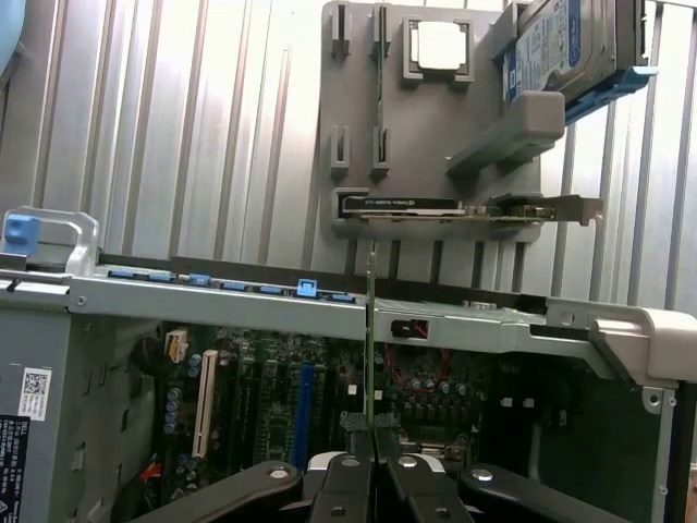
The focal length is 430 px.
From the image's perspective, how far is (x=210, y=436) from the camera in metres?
0.359

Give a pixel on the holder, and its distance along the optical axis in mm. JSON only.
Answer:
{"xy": [436, 142], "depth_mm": 395}

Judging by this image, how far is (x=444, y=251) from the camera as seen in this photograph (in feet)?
1.317

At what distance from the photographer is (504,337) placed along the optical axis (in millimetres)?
234

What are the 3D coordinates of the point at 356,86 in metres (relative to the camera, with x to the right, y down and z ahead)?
(0.008, -0.163, 0.388)

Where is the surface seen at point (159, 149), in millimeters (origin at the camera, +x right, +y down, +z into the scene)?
(-167, -104, 379)

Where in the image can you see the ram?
(373, 326)

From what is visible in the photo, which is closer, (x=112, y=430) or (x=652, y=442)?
(x=652, y=442)

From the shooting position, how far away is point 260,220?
38.5cm

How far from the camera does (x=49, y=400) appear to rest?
21.4cm

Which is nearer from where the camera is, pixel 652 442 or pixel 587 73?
pixel 652 442

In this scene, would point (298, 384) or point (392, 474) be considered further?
point (298, 384)

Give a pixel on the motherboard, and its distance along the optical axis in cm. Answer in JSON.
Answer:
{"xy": [273, 403], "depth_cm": 36.7}

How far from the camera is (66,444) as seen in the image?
225mm

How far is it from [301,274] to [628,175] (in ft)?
1.101

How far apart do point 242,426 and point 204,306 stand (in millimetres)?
188

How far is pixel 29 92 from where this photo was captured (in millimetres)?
371

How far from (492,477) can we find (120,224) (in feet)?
1.232

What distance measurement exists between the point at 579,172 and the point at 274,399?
0.358 meters

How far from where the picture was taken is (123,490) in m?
0.300
